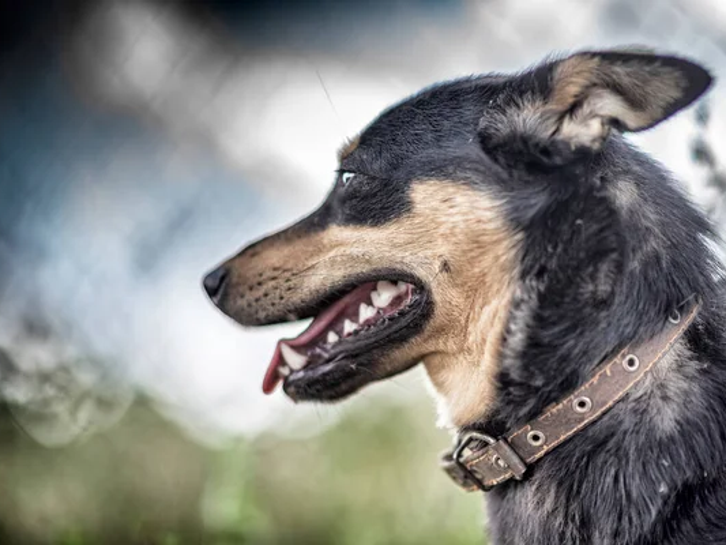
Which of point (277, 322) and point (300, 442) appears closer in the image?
point (277, 322)

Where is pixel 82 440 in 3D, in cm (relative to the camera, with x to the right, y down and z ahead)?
(-154, 93, 443)

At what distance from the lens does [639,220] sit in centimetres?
226

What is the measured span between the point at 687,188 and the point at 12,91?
366 centimetres

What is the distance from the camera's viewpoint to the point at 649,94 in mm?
2195

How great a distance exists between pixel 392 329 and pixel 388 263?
205mm

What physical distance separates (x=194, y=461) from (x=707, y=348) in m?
3.28

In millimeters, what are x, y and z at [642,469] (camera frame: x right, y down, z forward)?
(715, 504, 2077)

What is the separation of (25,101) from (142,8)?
84 centimetres

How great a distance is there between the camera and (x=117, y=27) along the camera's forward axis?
177 inches

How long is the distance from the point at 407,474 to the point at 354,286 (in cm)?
262

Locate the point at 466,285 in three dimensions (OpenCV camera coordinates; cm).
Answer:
(31, 4, 246)

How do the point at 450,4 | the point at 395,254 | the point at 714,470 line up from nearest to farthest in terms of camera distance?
the point at 714,470, the point at 395,254, the point at 450,4

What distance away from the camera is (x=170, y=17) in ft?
14.8

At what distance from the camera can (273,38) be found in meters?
4.39

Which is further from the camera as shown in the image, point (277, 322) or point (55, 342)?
point (55, 342)

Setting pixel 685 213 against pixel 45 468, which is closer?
pixel 685 213

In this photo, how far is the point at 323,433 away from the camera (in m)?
5.12

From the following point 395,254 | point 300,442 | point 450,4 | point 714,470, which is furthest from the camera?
point 300,442

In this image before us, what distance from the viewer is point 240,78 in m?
4.52

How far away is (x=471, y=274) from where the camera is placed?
8.03 ft

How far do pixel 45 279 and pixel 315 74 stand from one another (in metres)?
1.86

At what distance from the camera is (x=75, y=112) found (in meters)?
4.56
